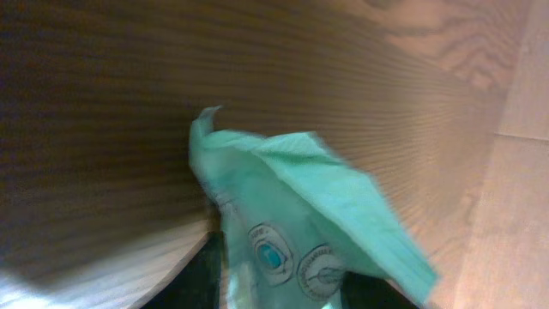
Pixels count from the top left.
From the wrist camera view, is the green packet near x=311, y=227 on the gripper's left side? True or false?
false
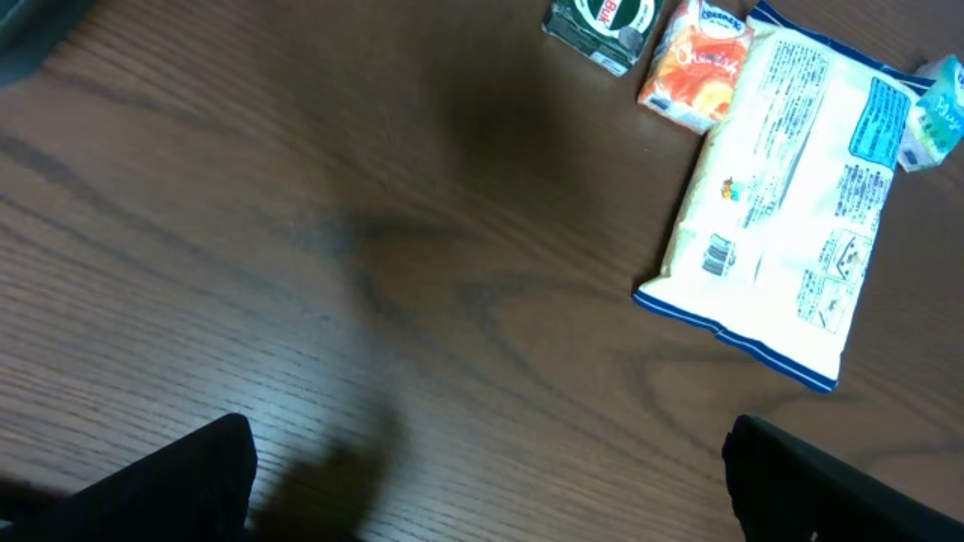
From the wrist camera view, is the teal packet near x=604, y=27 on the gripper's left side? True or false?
false
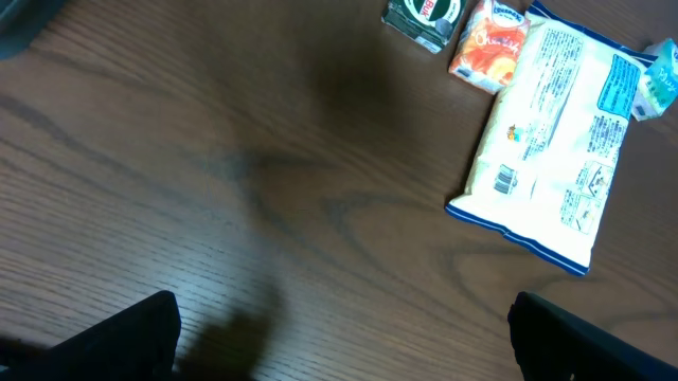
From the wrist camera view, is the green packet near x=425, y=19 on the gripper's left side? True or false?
false
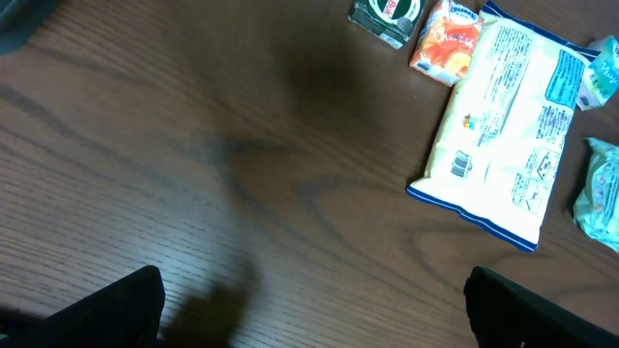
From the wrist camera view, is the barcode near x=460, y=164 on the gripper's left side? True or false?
false
